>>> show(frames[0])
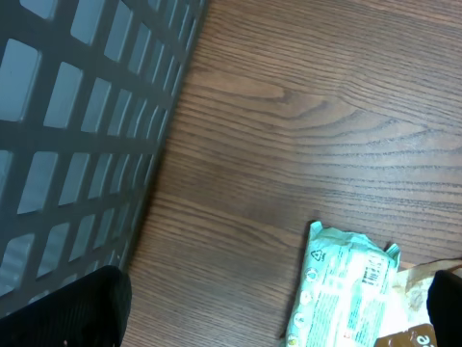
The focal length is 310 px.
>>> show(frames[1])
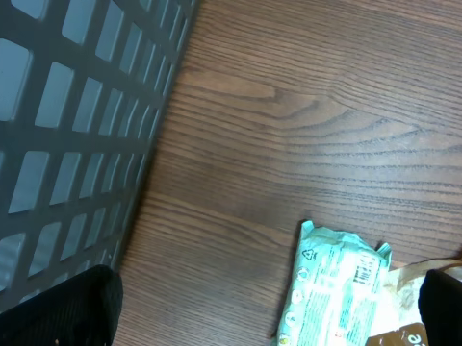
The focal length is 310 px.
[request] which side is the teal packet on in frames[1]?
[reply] Right.
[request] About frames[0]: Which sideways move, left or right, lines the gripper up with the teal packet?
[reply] Right.
